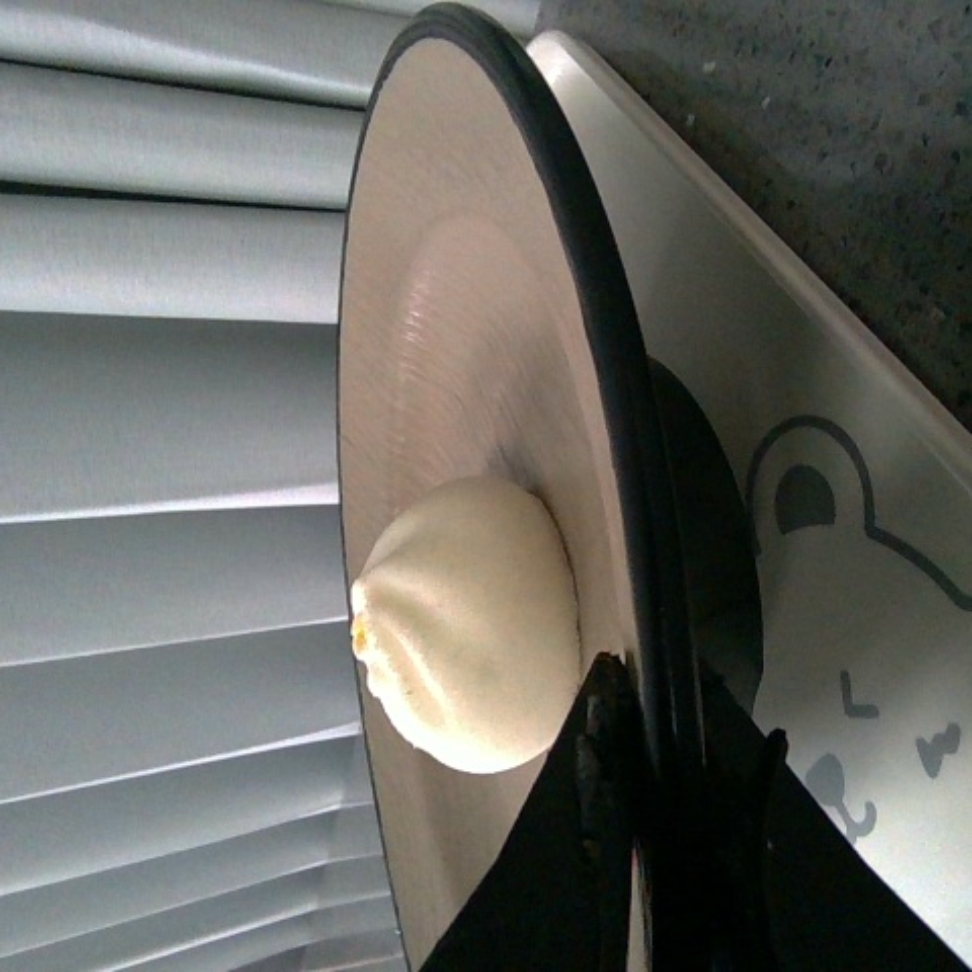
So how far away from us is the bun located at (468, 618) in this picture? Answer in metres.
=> About 0.147 metres.
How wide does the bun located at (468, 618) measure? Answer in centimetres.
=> 4.5 centimetres or so.
